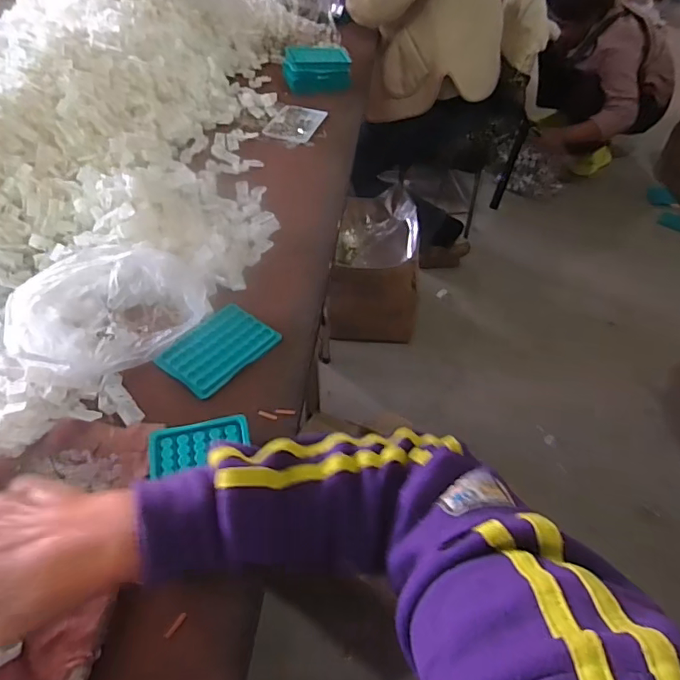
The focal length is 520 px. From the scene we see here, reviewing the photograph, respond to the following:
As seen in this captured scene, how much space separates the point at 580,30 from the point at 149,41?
1604 mm

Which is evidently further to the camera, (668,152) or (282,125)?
(668,152)

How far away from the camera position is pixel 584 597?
209 millimetres

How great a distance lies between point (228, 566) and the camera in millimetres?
286

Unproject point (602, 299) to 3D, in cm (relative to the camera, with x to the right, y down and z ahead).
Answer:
(97.1, -15.1, 191.7)

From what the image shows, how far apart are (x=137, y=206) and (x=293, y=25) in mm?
790

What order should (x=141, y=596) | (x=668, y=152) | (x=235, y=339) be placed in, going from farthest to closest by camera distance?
(x=668, y=152), (x=235, y=339), (x=141, y=596)

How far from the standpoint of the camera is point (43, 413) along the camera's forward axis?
0.536 m

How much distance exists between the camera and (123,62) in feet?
3.141

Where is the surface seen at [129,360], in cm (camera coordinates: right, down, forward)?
(-23.4, 2.3, 57.7)

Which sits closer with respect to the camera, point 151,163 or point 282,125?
point 151,163

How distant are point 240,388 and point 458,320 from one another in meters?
1.243

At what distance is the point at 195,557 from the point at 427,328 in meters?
1.433

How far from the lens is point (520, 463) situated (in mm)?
1513

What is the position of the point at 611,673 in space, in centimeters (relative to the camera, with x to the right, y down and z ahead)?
(8.7, 10.7, 16.6)

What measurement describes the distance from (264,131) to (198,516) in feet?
2.870

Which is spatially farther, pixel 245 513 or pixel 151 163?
pixel 151 163

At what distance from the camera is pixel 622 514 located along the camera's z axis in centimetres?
136.6

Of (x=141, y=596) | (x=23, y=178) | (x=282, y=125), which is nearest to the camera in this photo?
(x=141, y=596)

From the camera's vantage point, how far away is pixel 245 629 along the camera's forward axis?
1.438 feet

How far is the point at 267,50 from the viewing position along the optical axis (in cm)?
124.4

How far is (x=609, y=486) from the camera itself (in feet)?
4.571

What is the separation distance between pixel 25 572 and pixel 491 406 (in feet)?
4.777
